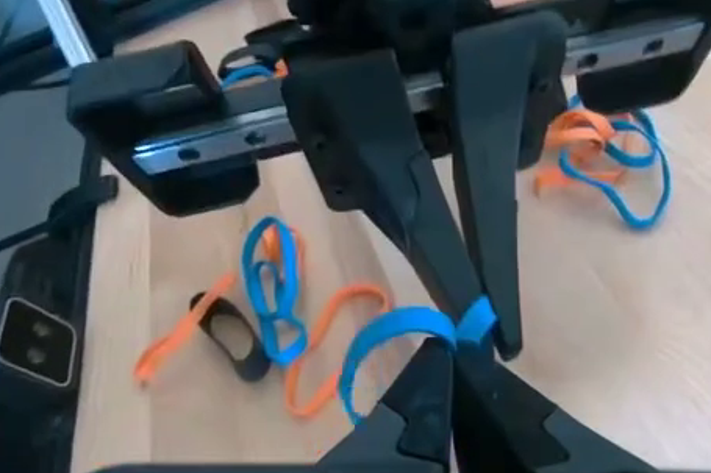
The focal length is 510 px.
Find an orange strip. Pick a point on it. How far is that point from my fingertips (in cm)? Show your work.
Where the fingertips would meet: pixel (457, 357), depth ≈ 10.9 cm
Orange strip: pixel (171, 344), depth ≈ 26.3 cm
Ahead = object depth − fingertip depth = 26.3 − 10.9 = 15.4 cm
Right of the fingertips ≈ -13.4 cm
Down from the fingertips ≈ 2.0 cm
Straight-line distance = √(ahead² + right² + down²) = √(15.4² + (-13.4)² + 2.0²) = 20.5 cm
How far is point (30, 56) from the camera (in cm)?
55.1
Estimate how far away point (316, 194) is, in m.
0.33
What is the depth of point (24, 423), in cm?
27.6
